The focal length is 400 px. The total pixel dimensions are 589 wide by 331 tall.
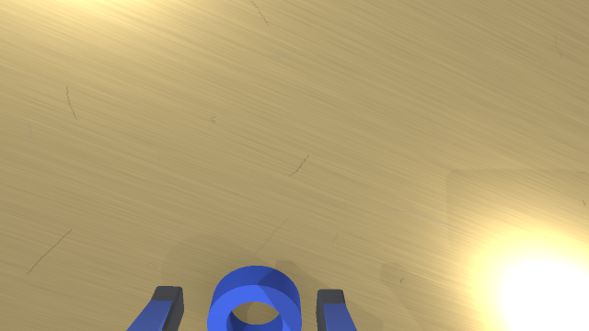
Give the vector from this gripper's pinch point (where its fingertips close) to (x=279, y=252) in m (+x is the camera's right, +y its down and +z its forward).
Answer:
(0.007, 0.001, 0.084)

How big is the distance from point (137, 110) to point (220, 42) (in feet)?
0.18

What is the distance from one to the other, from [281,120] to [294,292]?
100mm

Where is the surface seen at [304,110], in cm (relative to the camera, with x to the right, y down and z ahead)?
(0.5, -2.8, 20.6)

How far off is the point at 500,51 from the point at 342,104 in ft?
0.27

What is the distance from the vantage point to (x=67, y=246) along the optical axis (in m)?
0.23

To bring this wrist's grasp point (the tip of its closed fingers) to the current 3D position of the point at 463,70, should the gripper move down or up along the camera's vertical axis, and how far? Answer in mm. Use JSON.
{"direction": "up", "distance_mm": 98}

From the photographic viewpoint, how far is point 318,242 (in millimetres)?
231

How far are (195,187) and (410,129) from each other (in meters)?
0.12

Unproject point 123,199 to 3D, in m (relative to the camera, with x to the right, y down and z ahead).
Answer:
(-0.093, 0.019, 0.218)

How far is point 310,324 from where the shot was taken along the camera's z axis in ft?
0.82

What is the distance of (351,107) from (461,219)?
9.4cm

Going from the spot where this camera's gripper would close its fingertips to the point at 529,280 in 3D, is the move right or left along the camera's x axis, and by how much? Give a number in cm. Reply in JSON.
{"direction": "right", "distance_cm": 16.1}

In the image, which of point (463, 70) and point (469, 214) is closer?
point (463, 70)

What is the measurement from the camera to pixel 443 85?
204 mm

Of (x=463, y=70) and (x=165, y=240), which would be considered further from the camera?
(x=165, y=240)

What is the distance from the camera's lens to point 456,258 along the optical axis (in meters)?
0.24

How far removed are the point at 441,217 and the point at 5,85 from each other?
239mm

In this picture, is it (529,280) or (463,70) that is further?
(529,280)

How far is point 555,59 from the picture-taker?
202 mm

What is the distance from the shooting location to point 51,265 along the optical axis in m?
0.23

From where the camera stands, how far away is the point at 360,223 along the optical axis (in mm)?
228

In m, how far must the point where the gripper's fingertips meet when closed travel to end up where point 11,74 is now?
0.16

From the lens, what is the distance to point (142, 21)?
189 mm

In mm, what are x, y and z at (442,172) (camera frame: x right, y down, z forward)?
(81, 4, 219)
